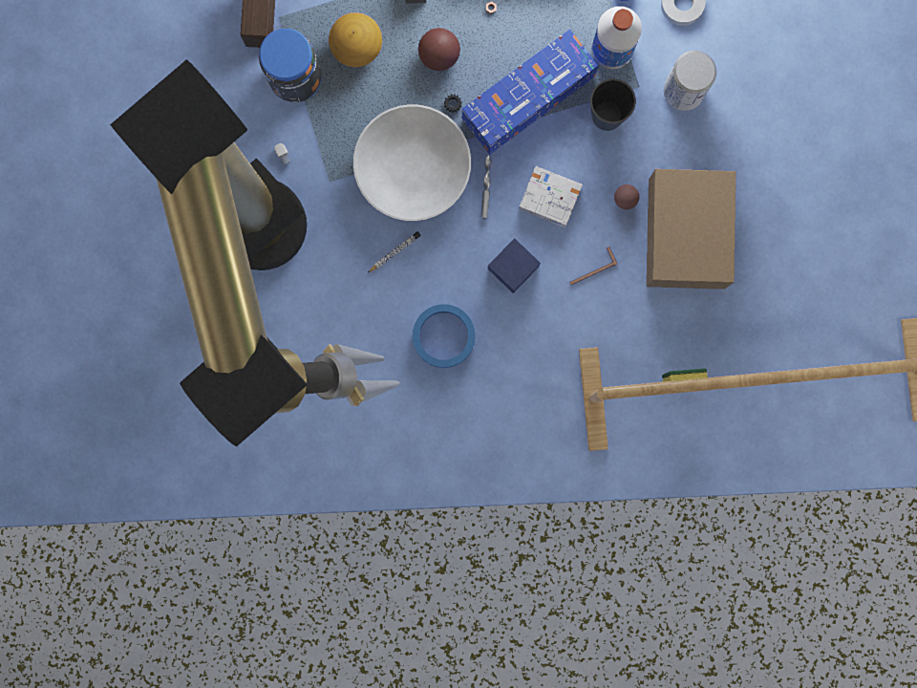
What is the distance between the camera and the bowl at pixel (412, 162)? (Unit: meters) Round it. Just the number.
2.4
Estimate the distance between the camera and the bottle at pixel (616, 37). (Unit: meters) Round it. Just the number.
2.3
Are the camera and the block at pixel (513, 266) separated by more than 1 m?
yes
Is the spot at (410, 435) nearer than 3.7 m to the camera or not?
yes
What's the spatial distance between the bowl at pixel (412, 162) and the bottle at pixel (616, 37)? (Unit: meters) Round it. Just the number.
0.4
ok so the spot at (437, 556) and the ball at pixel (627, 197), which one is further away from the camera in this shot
spot at (437, 556)
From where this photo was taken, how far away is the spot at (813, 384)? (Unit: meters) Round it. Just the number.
2.4
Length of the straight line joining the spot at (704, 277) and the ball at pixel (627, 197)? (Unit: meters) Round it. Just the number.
0.2
